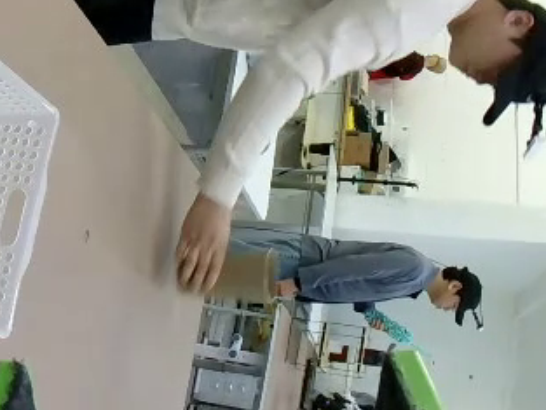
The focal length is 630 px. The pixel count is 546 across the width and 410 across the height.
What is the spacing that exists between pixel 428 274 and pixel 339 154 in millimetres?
1973

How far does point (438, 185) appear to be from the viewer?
4526mm

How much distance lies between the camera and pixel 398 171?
4.603 metres

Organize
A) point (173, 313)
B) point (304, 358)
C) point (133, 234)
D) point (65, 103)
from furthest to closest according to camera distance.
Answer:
point (304, 358) > point (173, 313) > point (133, 234) > point (65, 103)

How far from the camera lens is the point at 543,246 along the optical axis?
4.246m

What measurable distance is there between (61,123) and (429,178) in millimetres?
4114

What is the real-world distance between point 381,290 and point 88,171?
1.946m

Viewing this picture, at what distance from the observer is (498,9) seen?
1043mm

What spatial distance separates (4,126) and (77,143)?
0.175m

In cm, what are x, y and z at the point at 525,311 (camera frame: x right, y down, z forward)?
(204.8, 85.9, 478.5)

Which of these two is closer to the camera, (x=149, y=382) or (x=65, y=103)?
(x=65, y=103)

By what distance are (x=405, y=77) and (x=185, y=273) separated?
404.4 centimetres

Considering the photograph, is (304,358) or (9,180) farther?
(304,358)

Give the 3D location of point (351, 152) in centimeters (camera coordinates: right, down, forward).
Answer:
(55.8, -36.4, 443.4)

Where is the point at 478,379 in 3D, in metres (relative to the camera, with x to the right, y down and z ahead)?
(1.626, 1.355, 4.650)

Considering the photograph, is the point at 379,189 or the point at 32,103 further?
the point at 379,189

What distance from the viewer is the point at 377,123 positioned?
15.558 ft

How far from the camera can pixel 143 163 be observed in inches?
35.55

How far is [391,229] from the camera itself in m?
4.526

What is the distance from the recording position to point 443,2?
0.976 metres

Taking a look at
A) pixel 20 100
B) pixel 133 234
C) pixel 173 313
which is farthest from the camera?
pixel 173 313

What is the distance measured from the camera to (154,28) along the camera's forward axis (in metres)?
1.143
